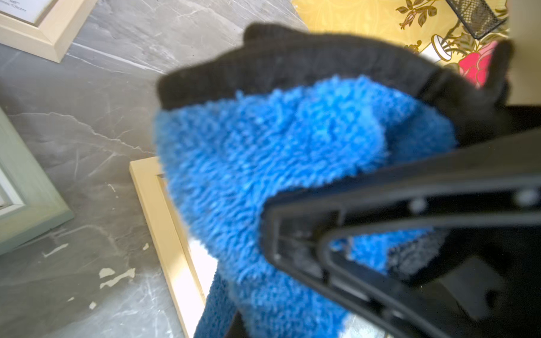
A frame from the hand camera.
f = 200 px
Q: What's the distance to pixel (136,177) from the camera position? (in centimetres)
A: Roughly 20.2 cm
Q: What's the range from the camera to pixel (66,174)? (in centimetres)
A: Roughly 18.0 cm
Q: What distance separates pixel (147,85) from the camera? (in centimetres)
A: Roughly 25.2 cm
Q: How far from the camera would you say pixel (289,7) is? (in centimetres)
A: Roughly 59.4 cm
Q: distance camera pixel (73,182)
(in centimetres)
A: Roughly 18.1 cm
Q: Which one is closer to the lens, pixel (271,96) or pixel (96,272), in this image?
A: Pixel (271,96)
Q: Quick check: how far is pixel (147,85) from pixel (289,7)? (in centimetres)
A: Roughly 53.9 cm
